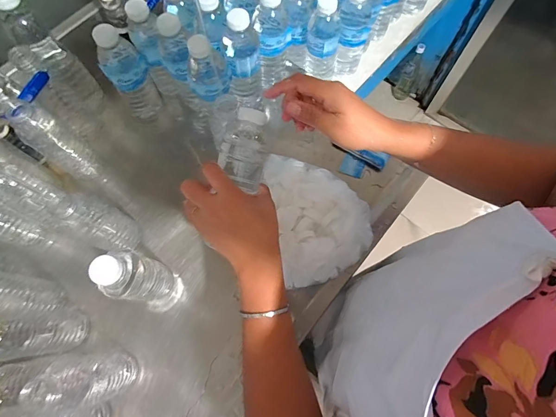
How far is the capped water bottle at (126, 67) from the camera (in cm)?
53.2
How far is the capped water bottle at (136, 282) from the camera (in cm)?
42.8
